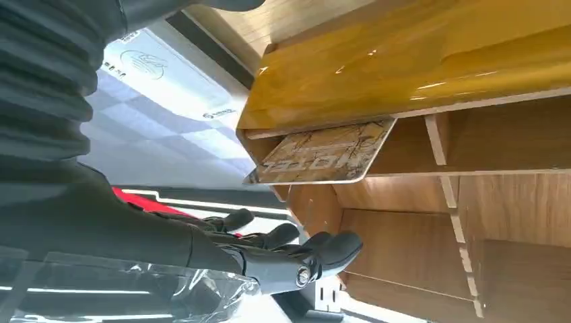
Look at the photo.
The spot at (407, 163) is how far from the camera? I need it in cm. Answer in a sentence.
The spot at (407, 163) lies at roughly 12.8 centimetres from the camera.
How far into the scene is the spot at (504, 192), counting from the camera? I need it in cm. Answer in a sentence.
The camera sees the spot at (504, 192) at a depth of 16.7 centimetres.
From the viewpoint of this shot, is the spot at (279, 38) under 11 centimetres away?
Nope.
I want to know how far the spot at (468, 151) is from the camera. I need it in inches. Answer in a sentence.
In this image, the depth of the spot at (468, 151) is roughly 4.5 inches.
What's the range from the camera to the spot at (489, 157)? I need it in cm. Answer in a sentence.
The distance from the camera to the spot at (489, 157) is 11.0 centimetres.
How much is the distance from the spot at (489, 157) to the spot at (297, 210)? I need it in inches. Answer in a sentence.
The vector from the spot at (489, 157) to the spot at (297, 210) has a length of 4.7 inches.
